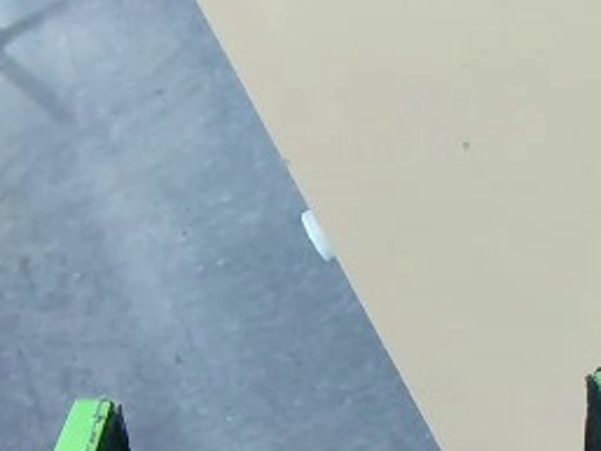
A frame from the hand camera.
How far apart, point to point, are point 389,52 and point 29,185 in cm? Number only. 121
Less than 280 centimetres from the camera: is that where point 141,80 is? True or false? True
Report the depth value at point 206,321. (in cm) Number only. 132
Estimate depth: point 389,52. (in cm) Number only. 40
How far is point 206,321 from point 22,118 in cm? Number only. 56
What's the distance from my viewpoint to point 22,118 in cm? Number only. 153
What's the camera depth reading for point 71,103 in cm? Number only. 151
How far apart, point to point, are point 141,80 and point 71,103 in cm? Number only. 15
